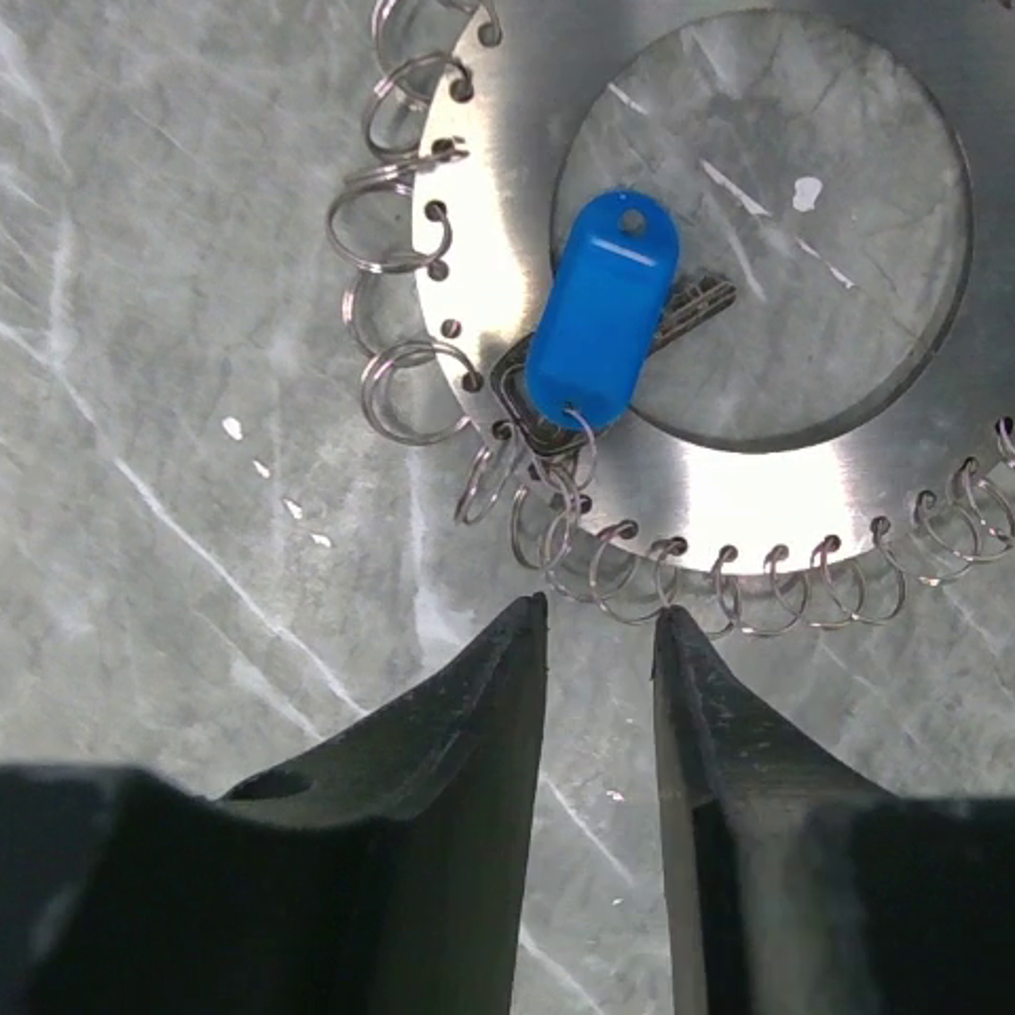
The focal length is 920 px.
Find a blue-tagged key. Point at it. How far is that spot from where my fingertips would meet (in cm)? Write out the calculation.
Where the fingertips would meet: pixel (601, 620), depth ≈ 14.9 cm
Blue-tagged key: pixel (618, 263), depth ≈ 17.9 cm
Forward = object depth - fingertip depth = 17.9 - 14.9 = 3.0 cm
Right of the fingertips ≈ 0.2 cm
Down from the fingertips ≈ -6.6 cm
Total distance = √(forward² + right² + down²) = √(3.0² + 0.2² + (-6.6)²) = 7.3 cm
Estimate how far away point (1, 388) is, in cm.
18.3
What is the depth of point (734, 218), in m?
0.188
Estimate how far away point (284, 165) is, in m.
0.178
